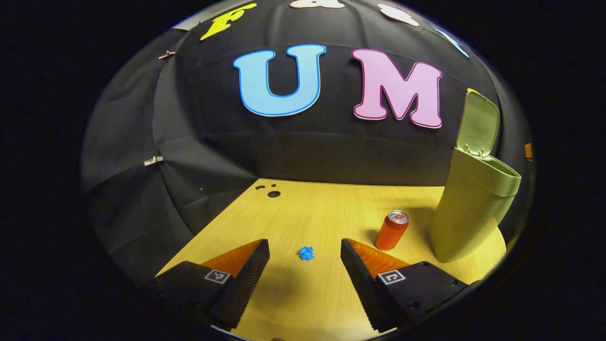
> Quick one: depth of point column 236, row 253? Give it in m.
Approximately 0.110 m
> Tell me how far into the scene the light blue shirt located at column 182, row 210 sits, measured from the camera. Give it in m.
No light blue shirt in view
